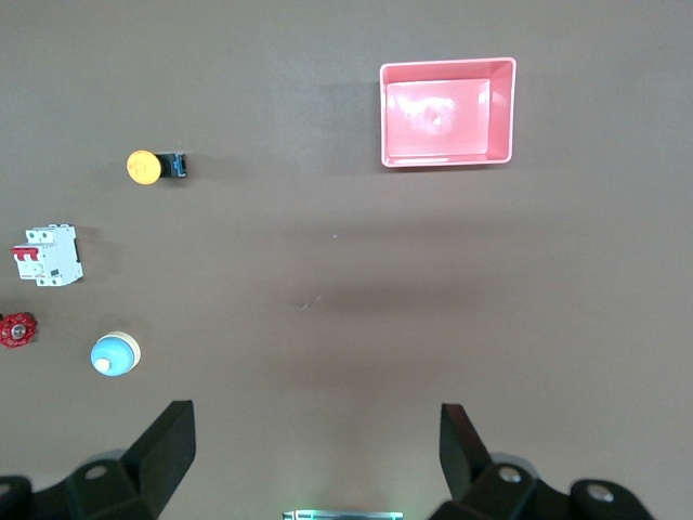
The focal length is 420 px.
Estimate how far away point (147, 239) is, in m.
0.58
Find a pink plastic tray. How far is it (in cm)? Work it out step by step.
Pixel: (446, 111)
Edges: (381, 115), (512, 110)
Apparent size = sqrt((512 - 381)**2 + (115 - 110)**2) = 131 px
Real size ~ 15.3 cm
Distance from the camera = focal length * real size / apparent size = 420 * 15.3 / 131 = 49.1 cm
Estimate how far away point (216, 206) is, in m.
0.56
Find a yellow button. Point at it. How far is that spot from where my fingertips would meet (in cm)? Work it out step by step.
Where the fingertips would meet: at (321, 414), depth ~ 16.4 cm
Yellow button: at (143, 163), depth ~ 48.0 cm
Forward = object depth - fingertip depth = 48.0 - 16.4 = 31.6 cm
Right of the fingertips ~ -22.6 cm
Down from the fingertips ~ -17.3 cm
Total distance = sqrt(forward**2 + right**2 + down**2) = sqrt(31.6**2 + (-22.6)**2 + (-17.3)**2) = 42.5 cm
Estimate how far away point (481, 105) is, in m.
0.52
